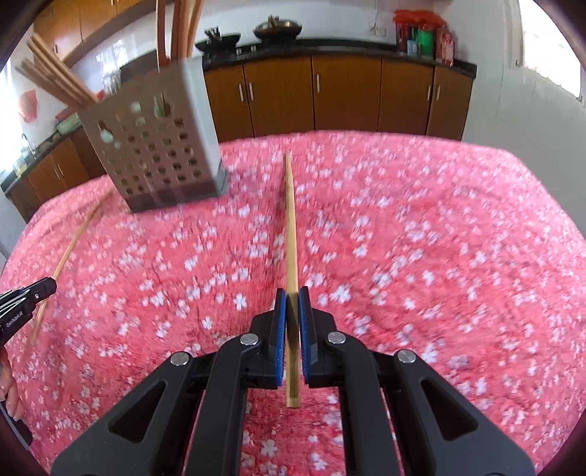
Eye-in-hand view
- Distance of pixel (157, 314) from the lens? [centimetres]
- 13.7 cm
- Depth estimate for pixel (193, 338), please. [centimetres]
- 12.6 cm
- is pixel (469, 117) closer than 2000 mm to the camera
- yes
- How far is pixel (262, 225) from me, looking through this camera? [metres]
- 0.191 m
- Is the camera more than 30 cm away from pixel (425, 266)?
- no
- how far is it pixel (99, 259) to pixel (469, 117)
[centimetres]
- 200.0 cm
